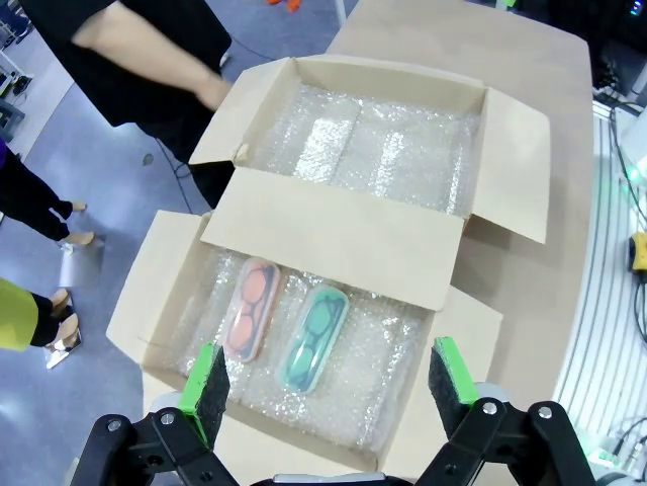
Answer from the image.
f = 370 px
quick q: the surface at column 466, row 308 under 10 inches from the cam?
no
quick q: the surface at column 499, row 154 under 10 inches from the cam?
no
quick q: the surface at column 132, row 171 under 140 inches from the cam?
yes
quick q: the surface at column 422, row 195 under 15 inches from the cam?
no
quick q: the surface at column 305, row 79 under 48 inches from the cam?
yes
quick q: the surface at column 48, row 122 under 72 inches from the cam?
no
